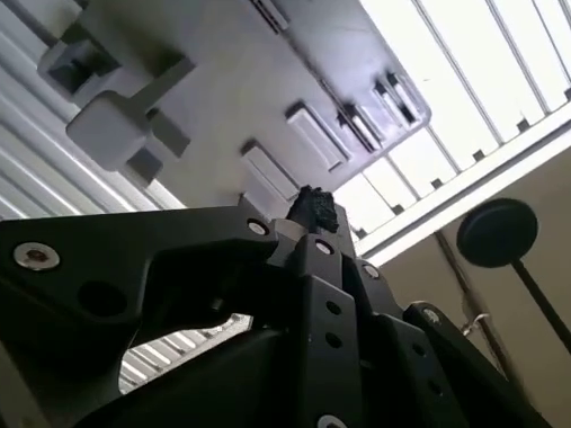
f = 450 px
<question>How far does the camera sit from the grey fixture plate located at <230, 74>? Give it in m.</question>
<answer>0.330 m.</answer>
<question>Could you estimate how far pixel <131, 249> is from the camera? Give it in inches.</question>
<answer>3.2 in.</answer>
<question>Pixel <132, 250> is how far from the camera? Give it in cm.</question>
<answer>8.1 cm.</answer>
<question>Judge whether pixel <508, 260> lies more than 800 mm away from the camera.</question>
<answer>Yes.</answer>
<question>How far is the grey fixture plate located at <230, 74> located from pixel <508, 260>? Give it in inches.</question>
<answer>49.7 in.</answer>
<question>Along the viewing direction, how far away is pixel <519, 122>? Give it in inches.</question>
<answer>13.8 in.</answer>
